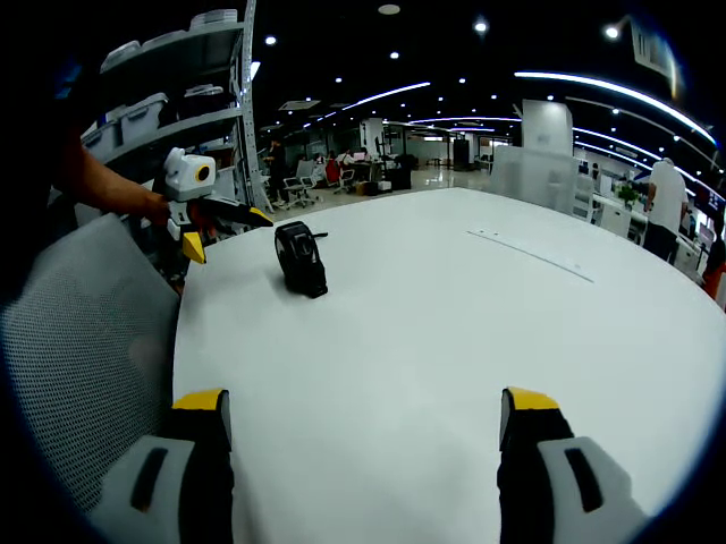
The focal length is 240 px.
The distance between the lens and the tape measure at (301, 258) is 30.0 cm.
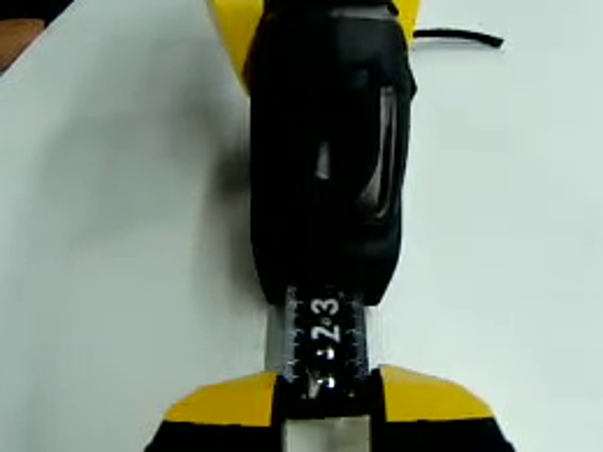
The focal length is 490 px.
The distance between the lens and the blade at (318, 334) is 13.7 cm.
